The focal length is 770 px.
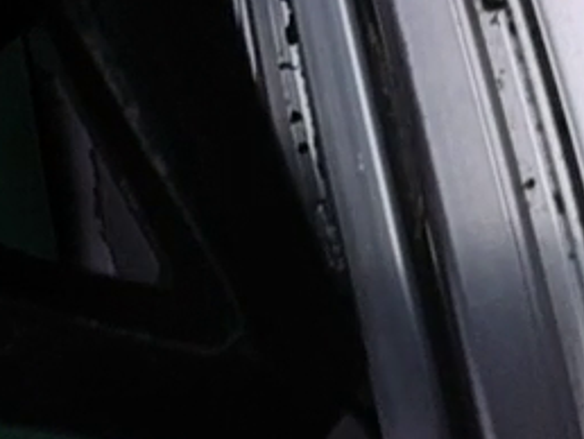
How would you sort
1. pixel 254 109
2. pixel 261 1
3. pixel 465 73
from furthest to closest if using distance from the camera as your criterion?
pixel 261 1
pixel 465 73
pixel 254 109

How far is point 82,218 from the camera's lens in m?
0.115

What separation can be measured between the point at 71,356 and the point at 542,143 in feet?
0.189

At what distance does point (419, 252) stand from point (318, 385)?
23 millimetres

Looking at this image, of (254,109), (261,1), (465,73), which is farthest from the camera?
(261,1)

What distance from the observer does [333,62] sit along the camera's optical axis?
0.103 meters

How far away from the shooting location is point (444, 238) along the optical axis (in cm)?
9.2

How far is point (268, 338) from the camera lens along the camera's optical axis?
3.11 inches

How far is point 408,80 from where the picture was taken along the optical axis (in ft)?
0.313

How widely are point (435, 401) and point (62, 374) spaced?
4.7 centimetres

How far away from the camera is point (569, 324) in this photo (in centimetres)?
8.5

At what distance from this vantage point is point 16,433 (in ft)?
0.382

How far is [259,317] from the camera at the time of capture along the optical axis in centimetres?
7.8

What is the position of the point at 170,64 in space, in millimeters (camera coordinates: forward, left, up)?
(64, 10, 13)

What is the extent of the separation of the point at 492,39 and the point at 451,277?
3.0 cm

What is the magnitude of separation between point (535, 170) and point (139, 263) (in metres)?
0.057

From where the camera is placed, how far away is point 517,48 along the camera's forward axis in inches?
3.54

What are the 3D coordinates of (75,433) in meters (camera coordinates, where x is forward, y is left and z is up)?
(0.068, 0.020, -0.020)

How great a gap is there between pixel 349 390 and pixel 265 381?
0.038ft

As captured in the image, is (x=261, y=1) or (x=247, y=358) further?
(x=261, y=1)

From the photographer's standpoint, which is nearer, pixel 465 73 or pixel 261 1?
pixel 465 73

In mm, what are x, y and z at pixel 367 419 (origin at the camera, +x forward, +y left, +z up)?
(96, -9, -26)

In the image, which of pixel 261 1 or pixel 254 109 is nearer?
pixel 254 109
